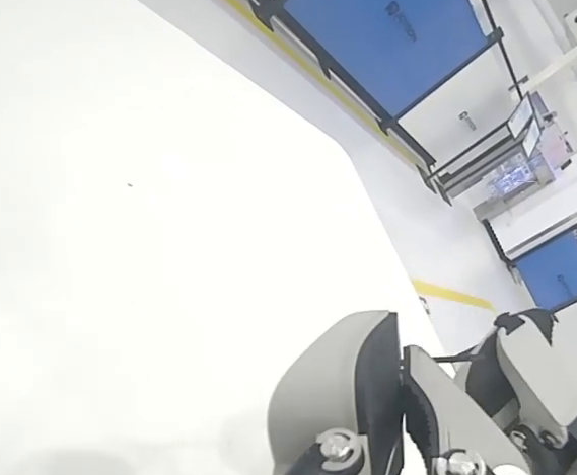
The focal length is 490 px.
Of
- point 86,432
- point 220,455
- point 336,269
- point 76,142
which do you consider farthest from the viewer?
point 336,269

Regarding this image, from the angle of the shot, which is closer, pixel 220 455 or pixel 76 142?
pixel 220 455

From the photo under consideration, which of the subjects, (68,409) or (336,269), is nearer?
(68,409)

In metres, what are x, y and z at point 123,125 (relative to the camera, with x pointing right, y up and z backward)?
(-0.111, 0.074, -0.380)

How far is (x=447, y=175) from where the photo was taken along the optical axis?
149.02 inches

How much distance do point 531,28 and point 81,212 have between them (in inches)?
182.55

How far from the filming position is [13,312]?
9.35 inches

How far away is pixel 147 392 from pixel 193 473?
50 millimetres

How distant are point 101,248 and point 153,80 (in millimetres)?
190

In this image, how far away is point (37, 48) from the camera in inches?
14.19

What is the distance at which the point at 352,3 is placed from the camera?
251.5 cm

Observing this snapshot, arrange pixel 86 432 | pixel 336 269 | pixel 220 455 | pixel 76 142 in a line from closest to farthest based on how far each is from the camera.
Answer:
pixel 86 432 < pixel 220 455 < pixel 76 142 < pixel 336 269

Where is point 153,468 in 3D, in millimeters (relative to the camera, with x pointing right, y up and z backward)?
(-69, -114, -233)

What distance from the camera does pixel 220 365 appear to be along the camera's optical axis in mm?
310

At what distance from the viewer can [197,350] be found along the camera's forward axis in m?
0.303

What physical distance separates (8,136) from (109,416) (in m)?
0.162

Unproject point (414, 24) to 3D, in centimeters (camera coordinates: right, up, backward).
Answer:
(67.7, 112.1, -269.1)

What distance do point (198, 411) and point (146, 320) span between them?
0.061 meters

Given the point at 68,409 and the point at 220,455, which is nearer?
the point at 68,409

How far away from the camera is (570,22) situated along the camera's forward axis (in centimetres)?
384.0

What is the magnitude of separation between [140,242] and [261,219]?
0.144m

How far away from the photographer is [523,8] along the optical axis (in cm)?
405.6

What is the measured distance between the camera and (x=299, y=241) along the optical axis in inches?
19.12
